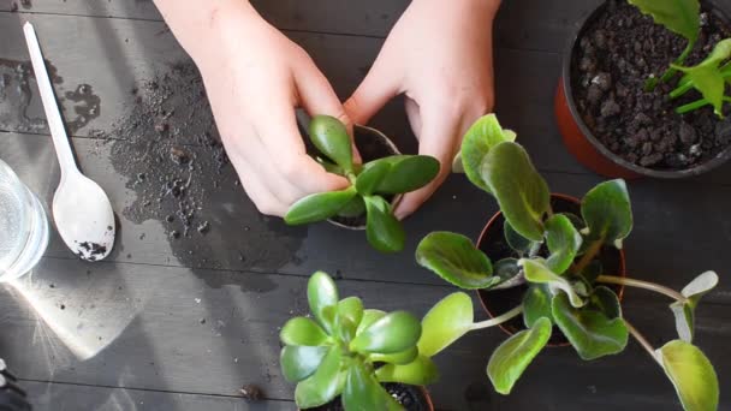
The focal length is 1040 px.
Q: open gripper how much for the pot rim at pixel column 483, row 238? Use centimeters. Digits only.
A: 9.2
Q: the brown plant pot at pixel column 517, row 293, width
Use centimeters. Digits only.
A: 9.3
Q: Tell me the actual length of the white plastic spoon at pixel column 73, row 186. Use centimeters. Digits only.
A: 16.5
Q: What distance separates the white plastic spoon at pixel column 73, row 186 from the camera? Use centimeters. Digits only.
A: 70.0
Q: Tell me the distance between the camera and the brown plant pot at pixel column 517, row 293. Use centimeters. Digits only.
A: 64.0
